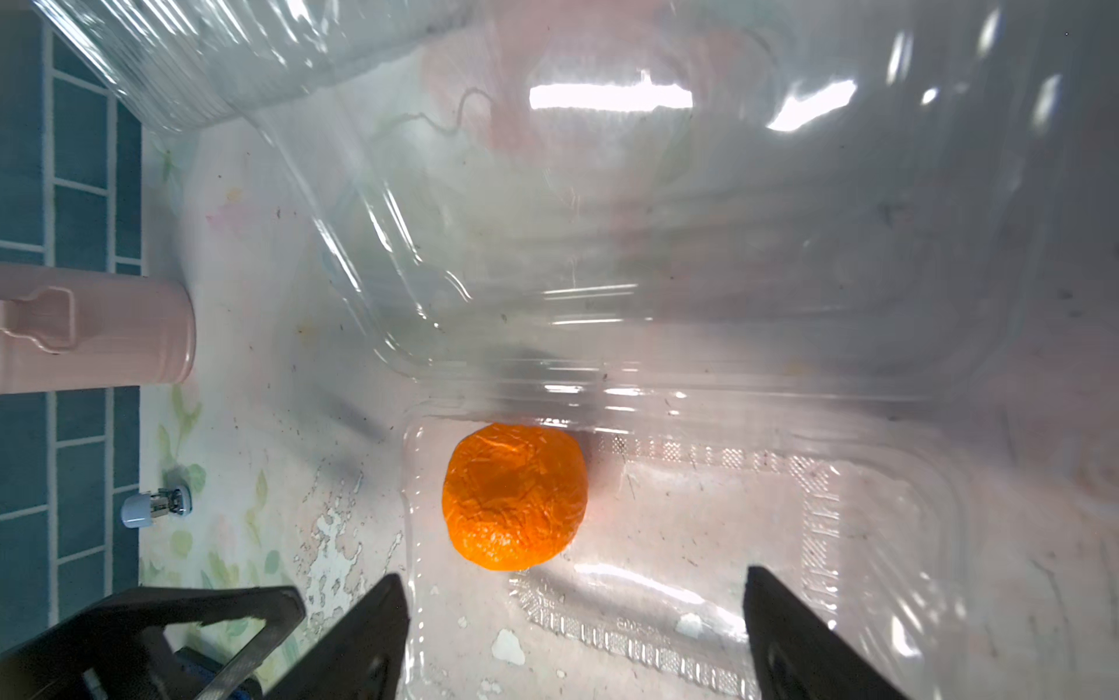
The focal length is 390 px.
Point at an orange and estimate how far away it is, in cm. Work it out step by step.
Location: (514, 487)
Opposite edges: (443, 493), (586, 503)
Apparent size = √((586 - 443)² + (503 - 493)²) = 143 px
True size ≈ 5.2 cm
Distance = focal length × true size / apparent size = 390 × 5.2 / 143 = 14.2 cm
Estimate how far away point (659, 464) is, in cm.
16.7
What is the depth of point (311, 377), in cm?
27.9
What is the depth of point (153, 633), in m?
0.15
